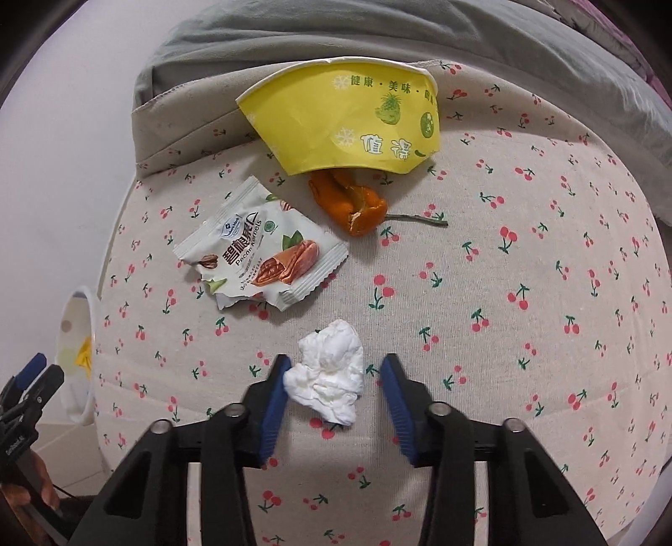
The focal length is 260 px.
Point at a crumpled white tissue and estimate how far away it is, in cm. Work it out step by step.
Position in the image: (328, 378)
Opposite edges: (300, 362), (363, 378)
Span in pixels = √((363 − 300)² + (378 − 362)²) = 65 px
True span ≈ 3.0 cm
Depth = focal length × true span ÷ span in pixels = 260 × 3.0 ÷ 65 = 12.0 cm
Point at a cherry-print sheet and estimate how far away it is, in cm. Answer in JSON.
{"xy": [504, 315], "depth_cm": 11.9}
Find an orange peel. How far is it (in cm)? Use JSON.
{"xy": [349, 202], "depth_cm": 13.7}
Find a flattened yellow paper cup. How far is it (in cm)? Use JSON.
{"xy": [349, 122], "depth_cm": 11.3}
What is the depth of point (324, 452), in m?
0.119
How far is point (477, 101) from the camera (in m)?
0.139
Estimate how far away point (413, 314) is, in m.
0.129
